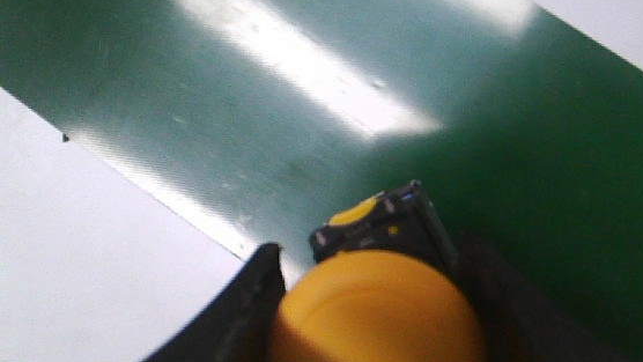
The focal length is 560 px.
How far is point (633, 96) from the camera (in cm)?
18.3
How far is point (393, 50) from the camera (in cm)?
18.9
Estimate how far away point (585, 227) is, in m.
0.183
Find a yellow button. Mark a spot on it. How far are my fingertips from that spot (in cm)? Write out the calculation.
Where the fingertips would meet: pixel (377, 283), depth: about 11.7 cm
Yellow button: pixel (376, 339), depth: about 8.7 cm
Ahead = object depth - fingertip depth = 8.7 - 11.7 = -3.0 cm
Right of the fingertips: about 0.0 cm
Down from the fingertips: about 0.0 cm
Straight-line distance = sqrt(ahead^2 + right^2 + down^2) = sqrt((-3.0)^2 + 0.0^2 + 0.0^2) = 3.0 cm
